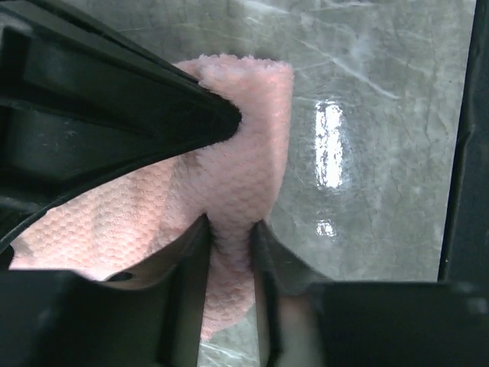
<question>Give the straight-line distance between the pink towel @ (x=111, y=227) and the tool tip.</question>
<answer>Approx. 6.8 centimetres.</answer>
